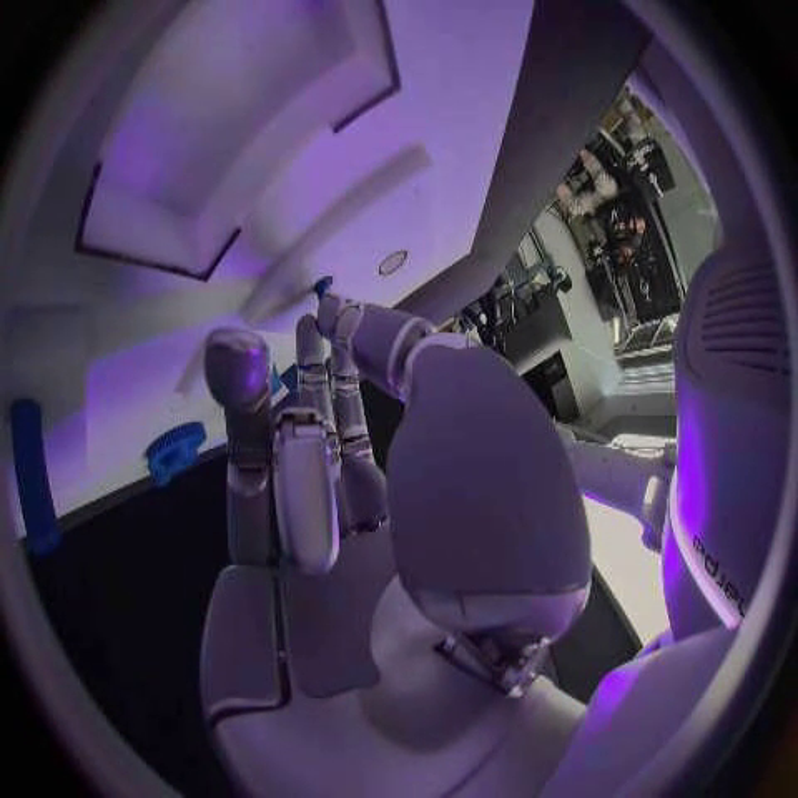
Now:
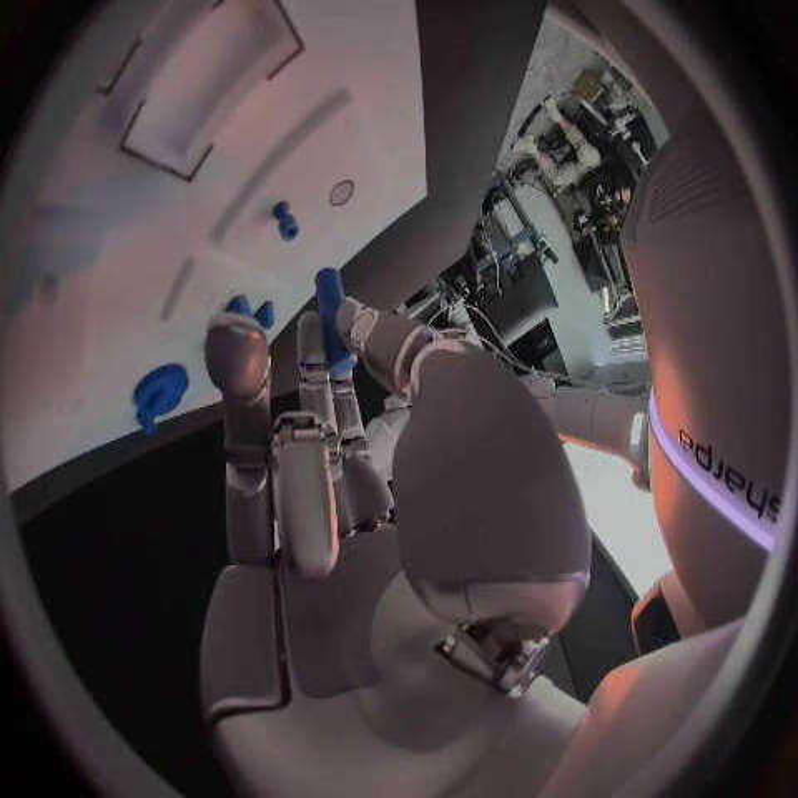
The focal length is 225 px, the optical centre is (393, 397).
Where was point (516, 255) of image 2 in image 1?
[532, 284]
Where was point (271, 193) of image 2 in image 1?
[314, 270]
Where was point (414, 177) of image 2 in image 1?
[464, 238]
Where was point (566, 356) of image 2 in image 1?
[576, 390]
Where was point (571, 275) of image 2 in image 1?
[583, 304]
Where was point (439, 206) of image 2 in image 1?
[478, 259]
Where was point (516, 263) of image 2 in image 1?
[531, 293]
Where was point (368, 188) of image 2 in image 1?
[420, 255]
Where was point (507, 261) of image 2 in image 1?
[523, 290]
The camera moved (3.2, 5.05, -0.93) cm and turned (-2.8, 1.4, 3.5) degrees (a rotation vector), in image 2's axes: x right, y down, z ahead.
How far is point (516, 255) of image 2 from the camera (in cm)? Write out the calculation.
In image 1: (532, 284)
Lens distortion: too large to triangulate
Estimated depth ≈ 122.2 cm
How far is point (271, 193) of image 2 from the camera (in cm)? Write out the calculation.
In image 1: (314, 270)
Lens distortion: too large to triangulate
Estimated depth ≈ 10.7 cm
